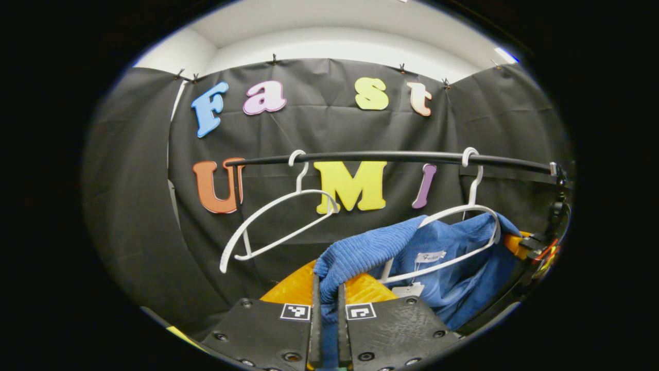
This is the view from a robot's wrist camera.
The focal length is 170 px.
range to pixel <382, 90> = 0.64 meters
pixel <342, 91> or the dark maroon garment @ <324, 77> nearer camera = dark maroon garment not found
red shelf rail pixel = red shelf rail not visible
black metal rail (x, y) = <391, 156>
